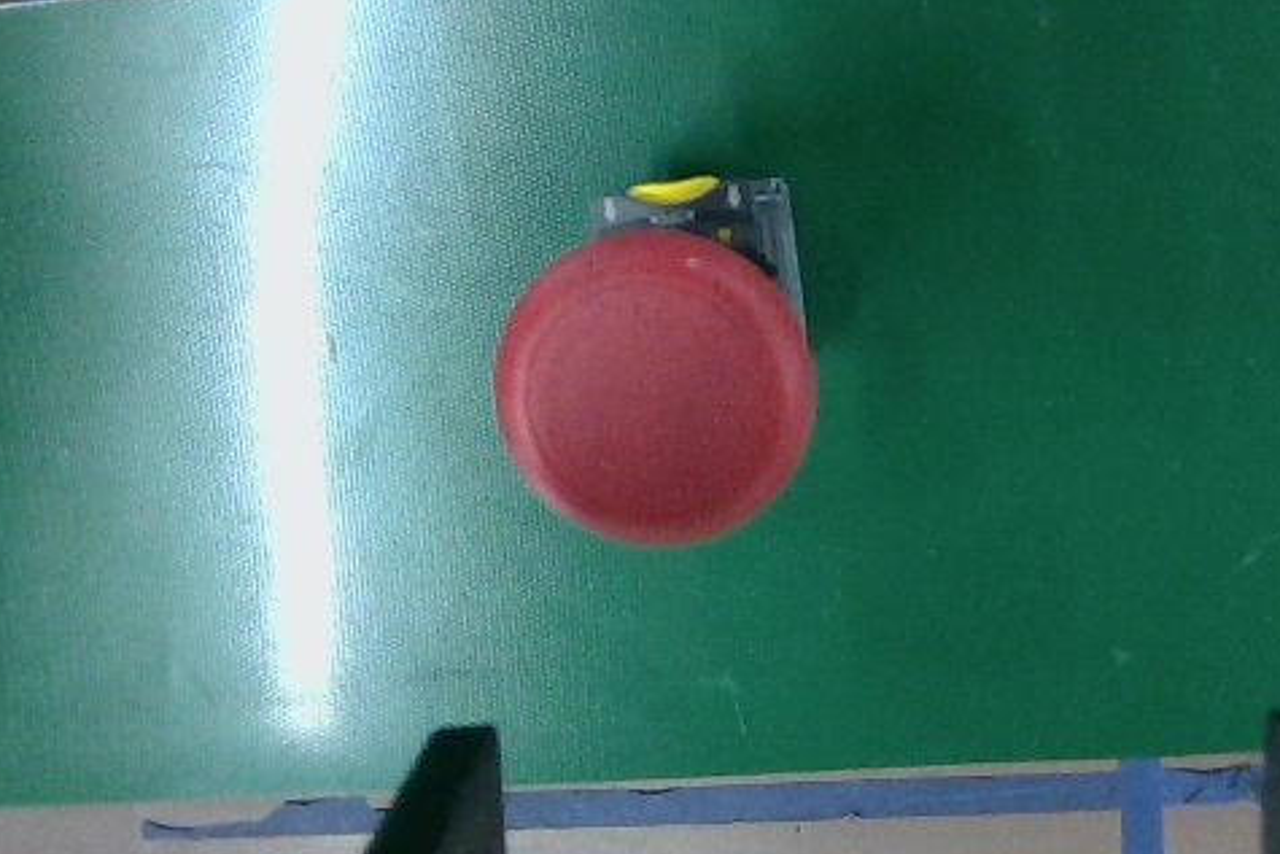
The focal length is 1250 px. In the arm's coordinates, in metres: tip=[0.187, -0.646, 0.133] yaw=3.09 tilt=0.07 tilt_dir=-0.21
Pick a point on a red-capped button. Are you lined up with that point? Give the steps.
Red-capped button: at (653, 373)
Spot straight below the gripper: (876, 589)
Error right in the image ≈ -0.030 m
Error up in the image ≈ 0.046 m
Image right, in the arm's axes = (cos(yaw), sin(yaw)) = (cos(3.09), sin(3.09)) = (-0.999, 0.052)
Image up, in the arm's axes = (-sin(yaw), cos(yaw)) = (-0.052, -0.999)
Move = error right × image right + error up × image up = -0.030 × (-0.999, 0.052) + 0.046 × (-0.052, -0.999) = (0.028, -0.048) m
Goal = tip + move = (0.187, -0.646) + (0.028, -0.048) = (0.215, -0.694) m
Length of the move = √(0.028² + (-0.048)²) = 0.056 m
Lined up (within 0.02 m)? 0.056 ≥ 0.02, so no
